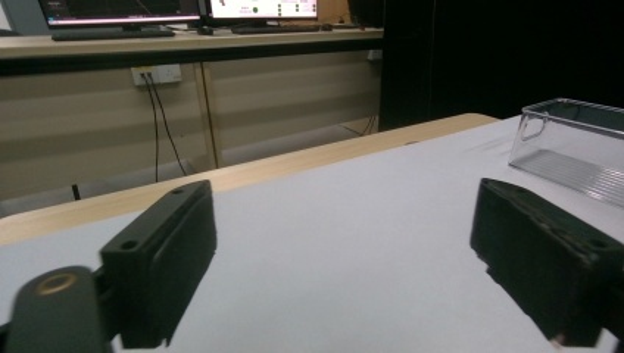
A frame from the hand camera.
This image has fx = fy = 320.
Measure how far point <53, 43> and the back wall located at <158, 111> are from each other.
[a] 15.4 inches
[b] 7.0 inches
a
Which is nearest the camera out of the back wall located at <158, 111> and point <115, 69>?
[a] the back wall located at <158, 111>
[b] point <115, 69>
b
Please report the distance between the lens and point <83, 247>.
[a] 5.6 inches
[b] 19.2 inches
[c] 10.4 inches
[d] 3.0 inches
c
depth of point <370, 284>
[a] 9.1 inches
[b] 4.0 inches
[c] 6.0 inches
a
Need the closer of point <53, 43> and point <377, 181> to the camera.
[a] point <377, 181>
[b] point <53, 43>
a
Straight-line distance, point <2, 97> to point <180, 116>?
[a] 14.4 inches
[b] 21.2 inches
b
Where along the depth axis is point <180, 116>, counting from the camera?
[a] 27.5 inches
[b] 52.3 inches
b
